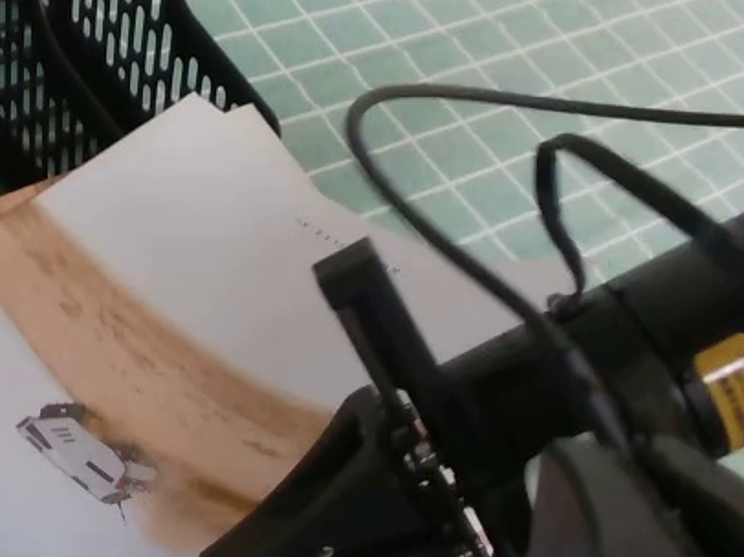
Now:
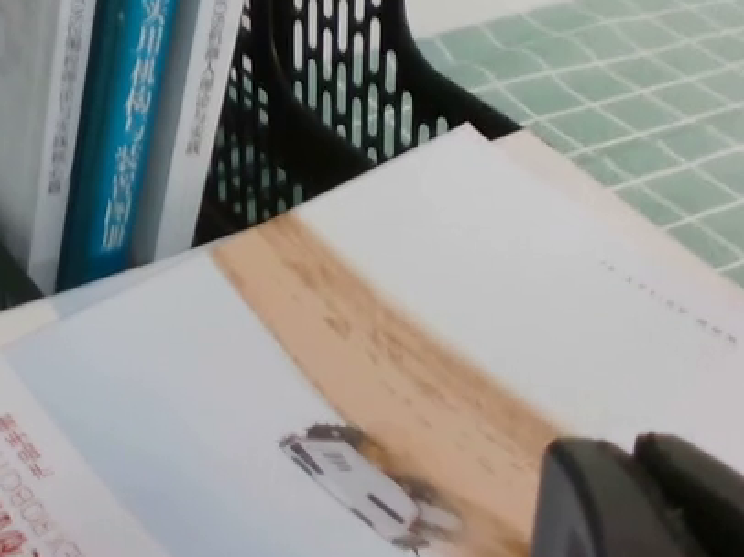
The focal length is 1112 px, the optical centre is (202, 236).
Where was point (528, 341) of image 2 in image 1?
[231, 320]
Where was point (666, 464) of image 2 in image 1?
on the gripper
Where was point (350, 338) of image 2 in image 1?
[79, 314]
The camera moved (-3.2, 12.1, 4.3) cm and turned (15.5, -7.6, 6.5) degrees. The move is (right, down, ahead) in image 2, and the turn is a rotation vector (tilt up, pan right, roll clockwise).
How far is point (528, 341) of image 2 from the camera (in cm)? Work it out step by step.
In image 1: (231, 320)
Lens distortion: small
Corrected for the turn = (231, 320) rotated by (-15.5, 7.6, -6.5) degrees = (415, 627)
Parallax in y = 627 - 341 = 286 px
Pixels from centre = 627 - 236 = 391 px
Depth = (focal length * move down - pixels from centre * move ahead) / parallax = (1112 * 12.1 - 391 * 4.3) / 286 = (13455.2 - 1681.3) / 286 = 11773.9 / 286 = 41.2 cm
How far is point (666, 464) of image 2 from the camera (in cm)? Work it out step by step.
In image 1: it moves with the camera, so can't triangulate
Depth ~ 10.5 cm
